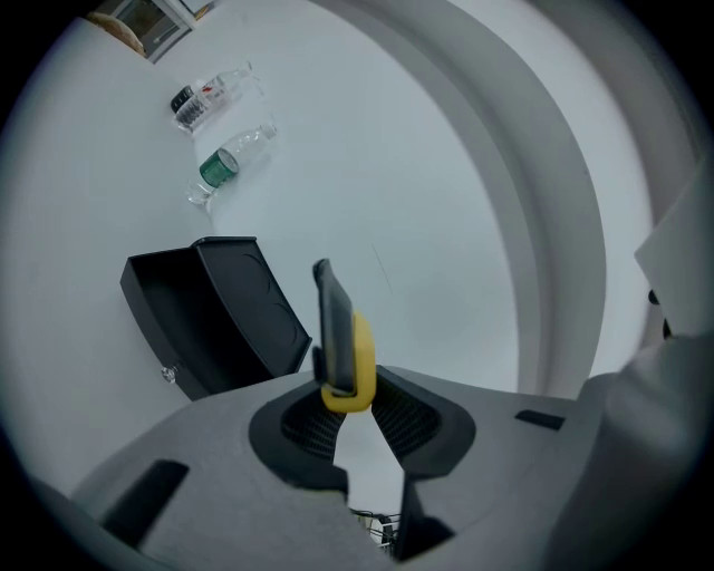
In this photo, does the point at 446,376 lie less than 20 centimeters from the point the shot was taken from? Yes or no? No.
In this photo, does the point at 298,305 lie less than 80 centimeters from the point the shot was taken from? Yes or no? Yes.
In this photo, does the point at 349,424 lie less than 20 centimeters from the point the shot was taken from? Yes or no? No.
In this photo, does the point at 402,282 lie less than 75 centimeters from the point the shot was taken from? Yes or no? Yes.
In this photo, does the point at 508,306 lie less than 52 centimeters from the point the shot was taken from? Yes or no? Yes.
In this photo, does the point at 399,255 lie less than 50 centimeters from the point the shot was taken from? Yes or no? Yes.
